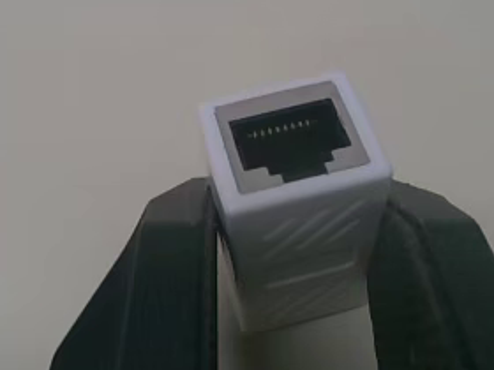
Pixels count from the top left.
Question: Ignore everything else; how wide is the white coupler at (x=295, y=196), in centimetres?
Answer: 2.1 cm

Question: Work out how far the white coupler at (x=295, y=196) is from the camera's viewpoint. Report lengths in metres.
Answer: 0.084 m

